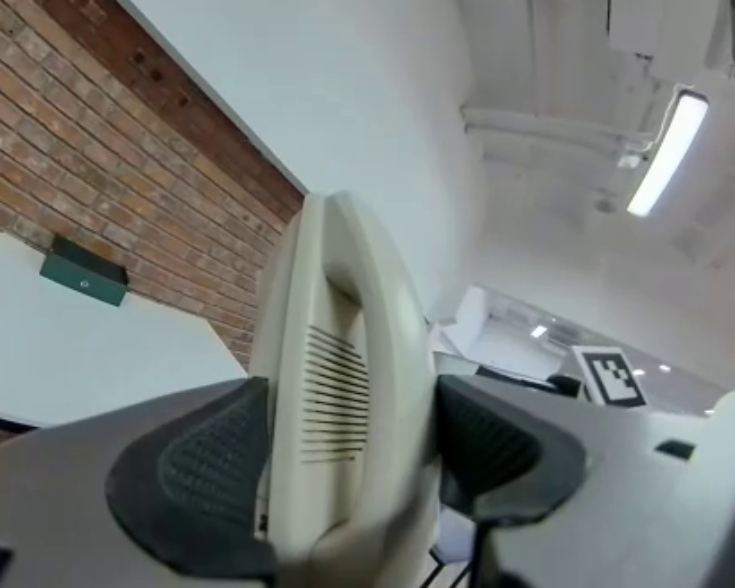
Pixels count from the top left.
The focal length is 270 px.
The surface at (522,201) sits 114.6 in from the camera.
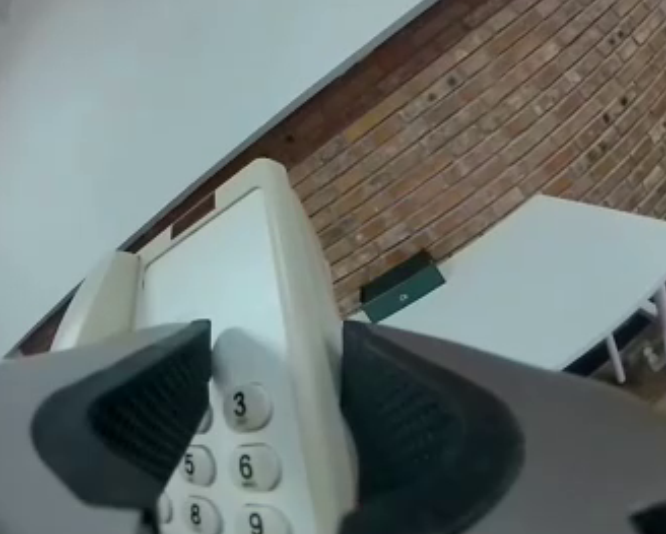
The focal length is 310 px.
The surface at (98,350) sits 2.7 in from the camera.
